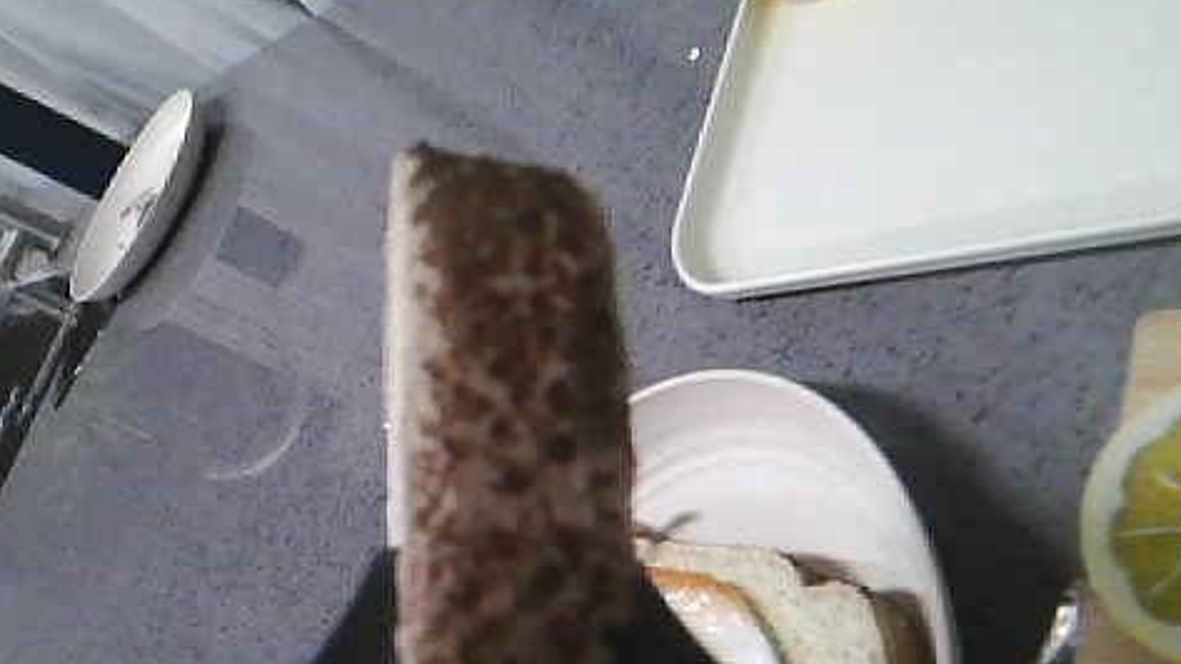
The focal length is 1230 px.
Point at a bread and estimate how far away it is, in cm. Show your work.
Pixel: (505, 480)
Opposite edges: (394, 537), (631, 530)
Span in the image = √((631 - 394)² + (537 - 530)²) = 237 px
Physical span ≈ 1.8 cm
Distance from the camera = focal length × physical span / span in the image = 1230 × 1.8 / 237 = 9.3 cm
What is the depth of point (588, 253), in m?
0.10
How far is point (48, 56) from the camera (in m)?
1.29
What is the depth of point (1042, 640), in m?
0.27
